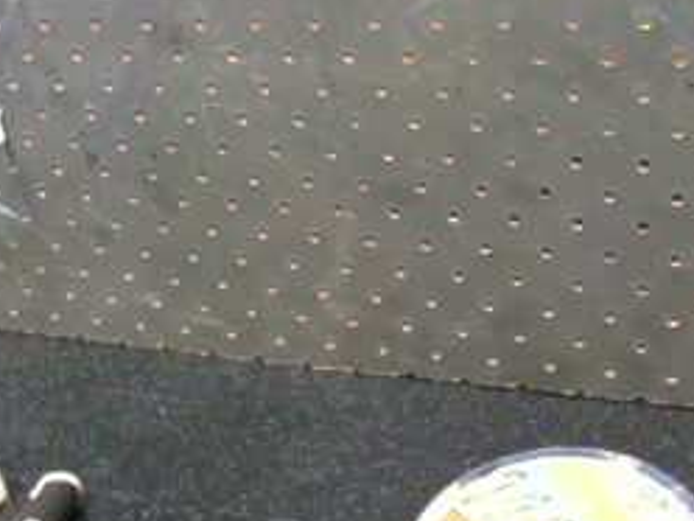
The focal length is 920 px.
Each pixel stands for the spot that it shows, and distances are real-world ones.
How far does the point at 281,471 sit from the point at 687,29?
9.05 inches

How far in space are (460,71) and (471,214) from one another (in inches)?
2.27

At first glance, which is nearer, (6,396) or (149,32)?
(149,32)

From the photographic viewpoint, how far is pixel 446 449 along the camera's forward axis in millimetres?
369

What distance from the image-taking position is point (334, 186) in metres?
0.399

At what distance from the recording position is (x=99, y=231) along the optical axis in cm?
46.5

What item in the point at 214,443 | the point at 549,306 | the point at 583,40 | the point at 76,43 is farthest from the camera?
the point at 76,43

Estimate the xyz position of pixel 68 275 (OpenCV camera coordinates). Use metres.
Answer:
(-0.132, 0.009, 0.486)

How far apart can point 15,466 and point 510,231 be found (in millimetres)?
228

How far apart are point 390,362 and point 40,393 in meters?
0.166

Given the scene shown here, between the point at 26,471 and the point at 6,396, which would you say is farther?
the point at 6,396

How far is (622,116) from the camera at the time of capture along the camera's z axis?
1.088ft

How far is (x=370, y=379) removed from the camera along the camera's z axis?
425 millimetres

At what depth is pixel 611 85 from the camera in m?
0.329

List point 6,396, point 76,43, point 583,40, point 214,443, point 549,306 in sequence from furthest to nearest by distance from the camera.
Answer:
point 6,396, point 76,43, point 214,443, point 549,306, point 583,40

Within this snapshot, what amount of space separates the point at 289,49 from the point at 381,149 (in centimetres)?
5.4

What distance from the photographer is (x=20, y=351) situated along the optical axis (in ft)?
1.641

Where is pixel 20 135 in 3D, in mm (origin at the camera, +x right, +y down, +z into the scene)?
(-146, -56, 463)

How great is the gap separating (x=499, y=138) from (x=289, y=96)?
91 millimetres

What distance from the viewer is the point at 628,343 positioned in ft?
1.197

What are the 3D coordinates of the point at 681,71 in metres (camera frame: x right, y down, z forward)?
(0.119, -0.068, 0.316)

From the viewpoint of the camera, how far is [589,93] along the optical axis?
334 mm

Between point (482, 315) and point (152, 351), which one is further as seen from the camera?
point (152, 351)
